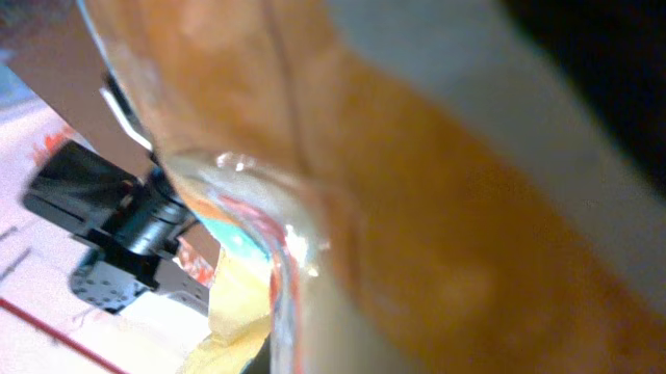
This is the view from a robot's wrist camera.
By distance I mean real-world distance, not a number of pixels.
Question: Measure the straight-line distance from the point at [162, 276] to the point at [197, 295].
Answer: approx. 5.0 centimeters

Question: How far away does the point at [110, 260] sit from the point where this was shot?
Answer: approx. 33.0 centimeters

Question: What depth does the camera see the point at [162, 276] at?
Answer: approx. 37.2 centimeters

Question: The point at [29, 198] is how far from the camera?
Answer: approx. 29.7 centimeters

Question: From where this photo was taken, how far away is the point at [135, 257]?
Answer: approx. 34.7 centimeters

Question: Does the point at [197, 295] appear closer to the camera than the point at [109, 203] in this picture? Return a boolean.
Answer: false

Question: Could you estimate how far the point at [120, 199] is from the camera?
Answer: approx. 32.3 centimeters

